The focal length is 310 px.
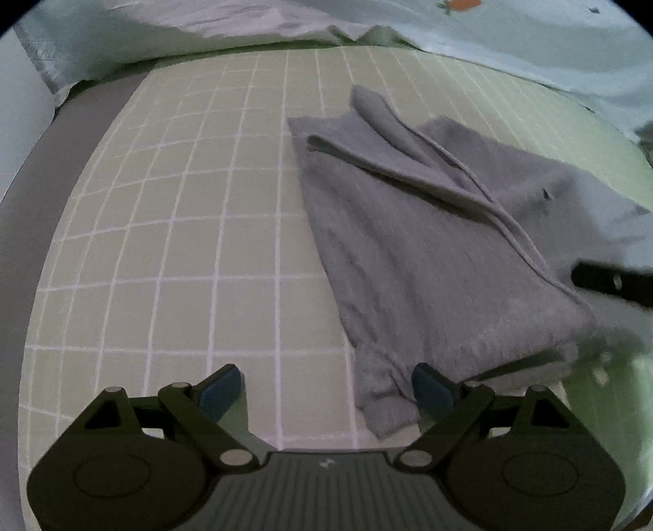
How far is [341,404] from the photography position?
0.146m

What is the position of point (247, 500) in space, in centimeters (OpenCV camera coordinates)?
(-1.5, 3.9, 4.4)

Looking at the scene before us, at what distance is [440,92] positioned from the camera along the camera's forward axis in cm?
28.5

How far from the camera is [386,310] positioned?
16.4 cm

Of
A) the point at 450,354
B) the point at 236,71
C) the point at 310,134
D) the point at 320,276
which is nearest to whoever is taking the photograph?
the point at 450,354

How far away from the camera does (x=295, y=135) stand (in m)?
0.226

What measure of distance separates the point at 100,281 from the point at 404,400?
205mm

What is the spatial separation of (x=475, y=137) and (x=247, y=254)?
0.739 feet

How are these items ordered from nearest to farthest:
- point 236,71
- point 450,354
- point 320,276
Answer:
point 450,354
point 320,276
point 236,71

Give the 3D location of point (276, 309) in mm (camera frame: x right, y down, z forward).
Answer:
(-30, 11, 167)

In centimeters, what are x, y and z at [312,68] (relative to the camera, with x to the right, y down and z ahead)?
(-2.2, -25.8, 28.9)

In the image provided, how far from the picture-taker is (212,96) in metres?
0.258

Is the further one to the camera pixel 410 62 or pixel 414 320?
pixel 410 62

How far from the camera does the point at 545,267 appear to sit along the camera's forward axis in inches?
6.88

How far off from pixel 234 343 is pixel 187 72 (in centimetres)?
36.0

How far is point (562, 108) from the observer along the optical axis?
1.080 ft

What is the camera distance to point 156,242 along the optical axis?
18.1 centimetres

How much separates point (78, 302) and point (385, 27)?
0.510 meters

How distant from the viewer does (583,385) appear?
152mm

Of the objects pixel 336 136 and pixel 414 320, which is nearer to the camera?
pixel 414 320

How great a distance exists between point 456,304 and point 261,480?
0.470 ft

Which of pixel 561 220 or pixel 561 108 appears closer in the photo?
pixel 561 220

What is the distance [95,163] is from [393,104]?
0.999ft
